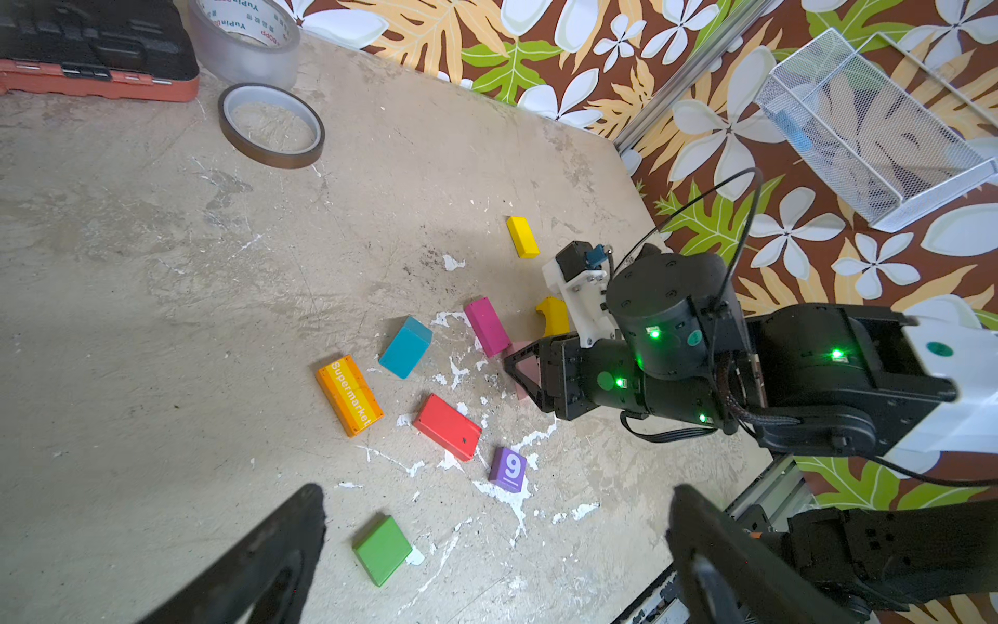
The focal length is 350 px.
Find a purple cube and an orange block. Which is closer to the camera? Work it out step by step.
Purple cube: pixel (507, 460), depth: about 33.5 cm
Orange block: pixel (341, 380), depth: about 28.6 cm
Comparison: 28.6 < 33.5
Closer: orange block
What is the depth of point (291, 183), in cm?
35.4
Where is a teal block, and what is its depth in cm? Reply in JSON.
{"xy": [407, 349], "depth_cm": 32.4}
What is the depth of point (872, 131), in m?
0.56
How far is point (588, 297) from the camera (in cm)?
32.8
